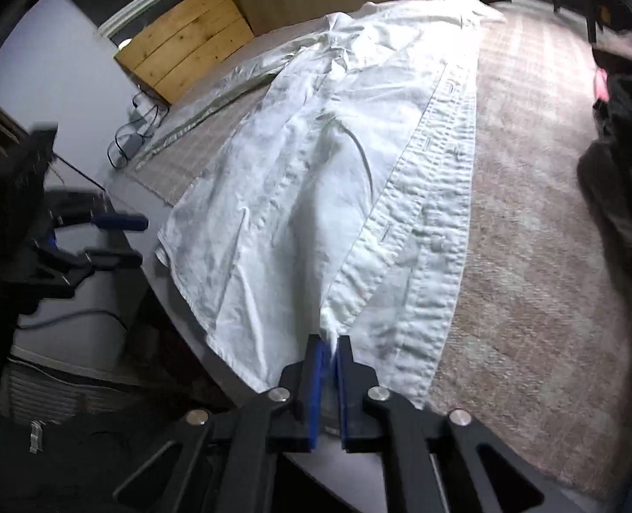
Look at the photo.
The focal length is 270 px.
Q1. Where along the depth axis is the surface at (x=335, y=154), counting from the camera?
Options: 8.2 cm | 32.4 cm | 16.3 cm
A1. 16.3 cm

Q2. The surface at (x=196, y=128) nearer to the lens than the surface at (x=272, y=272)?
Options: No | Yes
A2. No

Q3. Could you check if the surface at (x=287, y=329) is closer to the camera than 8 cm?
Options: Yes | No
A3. No

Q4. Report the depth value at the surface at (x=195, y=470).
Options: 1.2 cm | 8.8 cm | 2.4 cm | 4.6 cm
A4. 4.6 cm

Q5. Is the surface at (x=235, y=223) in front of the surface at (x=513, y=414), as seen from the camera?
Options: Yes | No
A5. No

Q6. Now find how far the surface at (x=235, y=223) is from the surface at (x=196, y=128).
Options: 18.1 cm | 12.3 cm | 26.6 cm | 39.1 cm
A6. 26.6 cm

